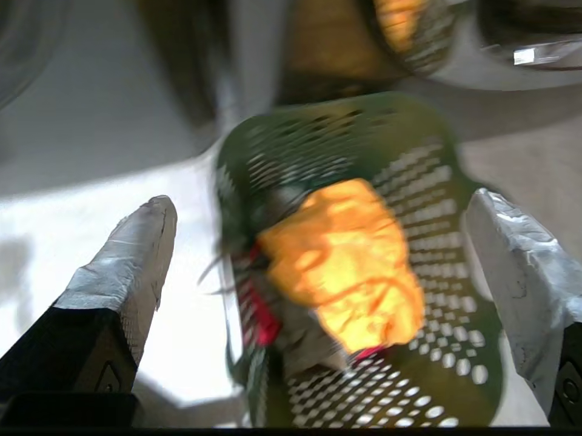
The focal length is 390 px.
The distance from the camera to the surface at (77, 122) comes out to 44.3 centimeters.
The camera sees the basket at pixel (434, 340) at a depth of 52.1 centimeters.
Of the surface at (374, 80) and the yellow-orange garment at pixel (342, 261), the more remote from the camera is the yellow-orange garment at pixel (342, 261).
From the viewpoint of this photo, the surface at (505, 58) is 38.5 centimeters away.
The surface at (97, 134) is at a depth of 48.2 centimeters.
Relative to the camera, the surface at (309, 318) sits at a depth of 61.5 centimeters.
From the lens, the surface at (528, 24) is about 37.8 centimeters away.
